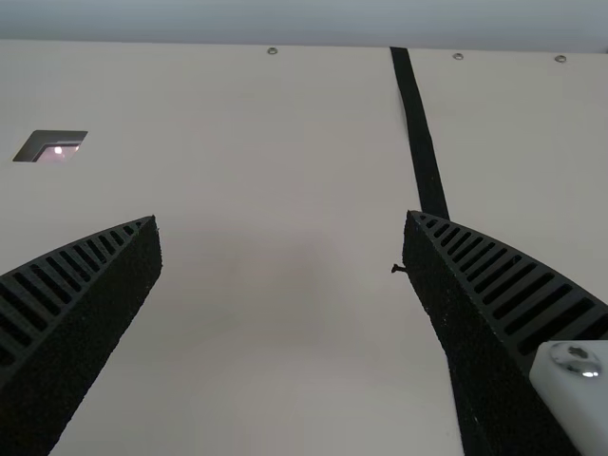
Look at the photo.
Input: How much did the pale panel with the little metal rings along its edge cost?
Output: Can't tell from the photo.
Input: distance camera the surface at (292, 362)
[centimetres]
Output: I'd say 26.0 cm.
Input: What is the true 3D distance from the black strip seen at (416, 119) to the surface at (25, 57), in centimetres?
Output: I get 52.6 cm.
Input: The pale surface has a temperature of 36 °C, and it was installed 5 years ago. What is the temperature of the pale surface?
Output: 36 °C
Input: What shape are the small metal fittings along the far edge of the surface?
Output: They are small and round, like rings.
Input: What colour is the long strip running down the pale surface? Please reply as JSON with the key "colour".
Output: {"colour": "black"}
